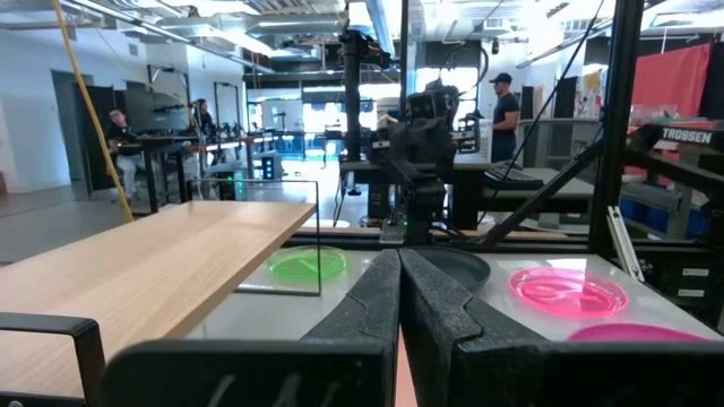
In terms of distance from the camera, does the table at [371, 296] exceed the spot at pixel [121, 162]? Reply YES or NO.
NO
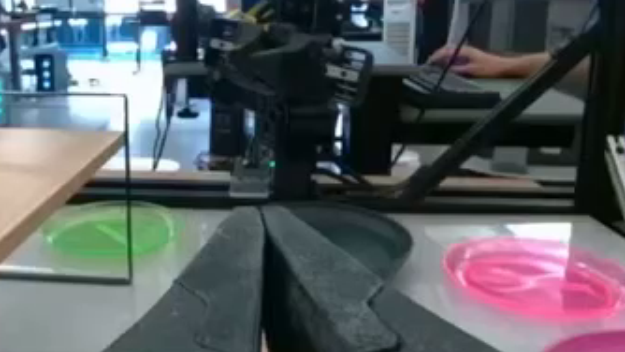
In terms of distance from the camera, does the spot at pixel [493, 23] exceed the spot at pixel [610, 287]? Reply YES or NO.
YES
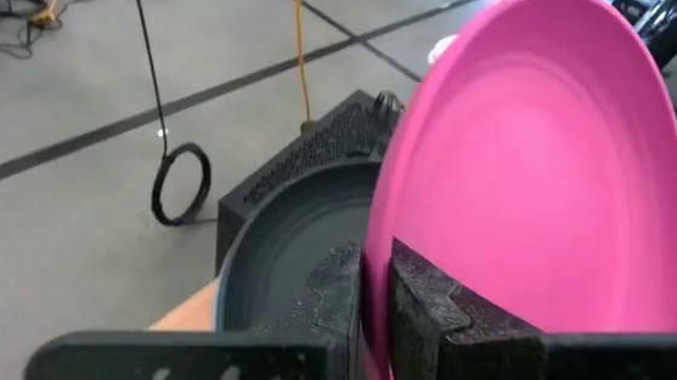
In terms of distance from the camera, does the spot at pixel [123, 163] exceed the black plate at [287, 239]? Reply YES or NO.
YES
